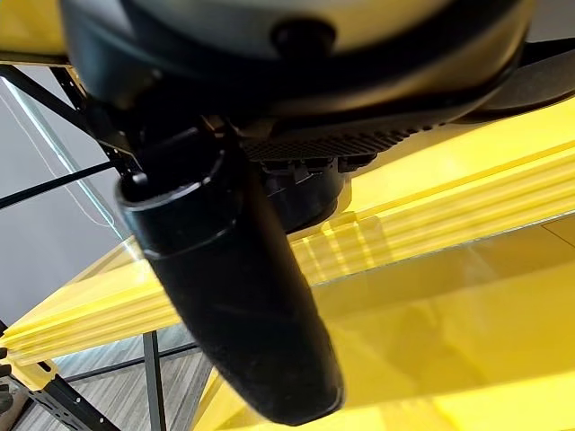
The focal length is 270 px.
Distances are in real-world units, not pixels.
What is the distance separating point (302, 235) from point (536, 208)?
0.520ft

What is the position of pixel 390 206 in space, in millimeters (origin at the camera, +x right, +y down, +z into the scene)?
(79, -14, 206)

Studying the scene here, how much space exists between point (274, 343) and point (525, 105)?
0.313 m

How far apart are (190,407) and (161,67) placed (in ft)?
3.375

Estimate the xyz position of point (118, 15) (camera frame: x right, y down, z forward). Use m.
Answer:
(-0.026, -0.032, 0.041)

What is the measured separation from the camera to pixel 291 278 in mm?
64

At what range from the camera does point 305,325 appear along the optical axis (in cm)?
6.7

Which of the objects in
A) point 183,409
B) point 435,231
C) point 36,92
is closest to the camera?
point 435,231

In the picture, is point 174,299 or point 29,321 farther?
point 29,321

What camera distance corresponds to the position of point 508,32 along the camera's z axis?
47 millimetres

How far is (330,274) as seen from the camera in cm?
22.0

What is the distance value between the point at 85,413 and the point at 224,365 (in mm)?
545

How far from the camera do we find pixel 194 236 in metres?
0.052

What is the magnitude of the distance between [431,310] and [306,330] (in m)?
0.599

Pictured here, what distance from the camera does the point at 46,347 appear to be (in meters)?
0.325

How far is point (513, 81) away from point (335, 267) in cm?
22.7

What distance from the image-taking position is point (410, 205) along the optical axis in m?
0.195

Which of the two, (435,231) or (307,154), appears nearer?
(307,154)

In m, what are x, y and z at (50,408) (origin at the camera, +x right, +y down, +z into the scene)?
(-0.350, 0.273, 0.396)

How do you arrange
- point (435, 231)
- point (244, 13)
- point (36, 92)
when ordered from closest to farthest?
1. point (244, 13)
2. point (435, 231)
3. point (36, 92)

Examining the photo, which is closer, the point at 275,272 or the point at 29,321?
the point at 275,272

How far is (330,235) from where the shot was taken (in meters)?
0.213

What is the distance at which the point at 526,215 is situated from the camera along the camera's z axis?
0.180m
